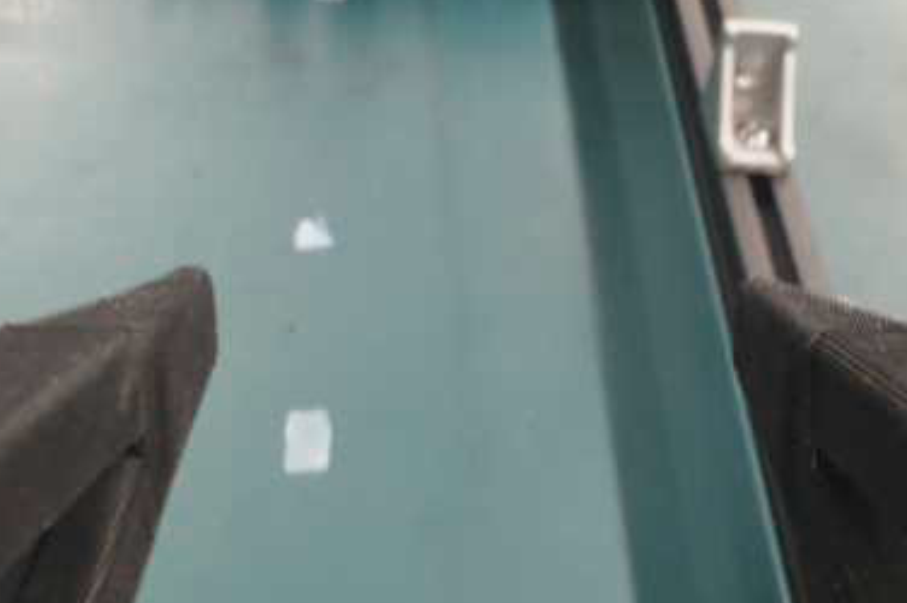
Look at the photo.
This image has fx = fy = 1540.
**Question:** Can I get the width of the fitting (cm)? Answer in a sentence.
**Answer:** To fit around the fitting, the fingers should spread 2.0 cm.

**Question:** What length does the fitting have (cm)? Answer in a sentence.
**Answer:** Measured end to end, the fitting is approximately 3.9 cm.

